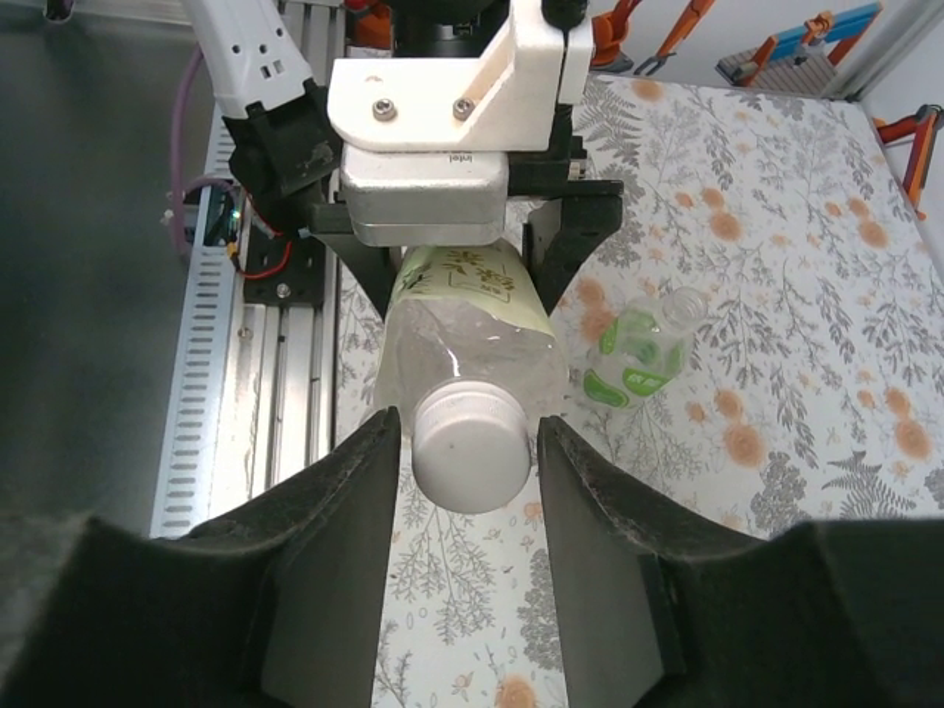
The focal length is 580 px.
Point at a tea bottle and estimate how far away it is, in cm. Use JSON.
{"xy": [457, 317], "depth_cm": 17.4}
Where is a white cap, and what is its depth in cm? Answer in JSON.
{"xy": [469, 440], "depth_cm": 14.2}
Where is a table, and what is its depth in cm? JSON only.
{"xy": [767, 295], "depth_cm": 63.2}
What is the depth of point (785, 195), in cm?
70.6
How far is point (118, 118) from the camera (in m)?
0.579
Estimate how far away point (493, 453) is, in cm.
14.4
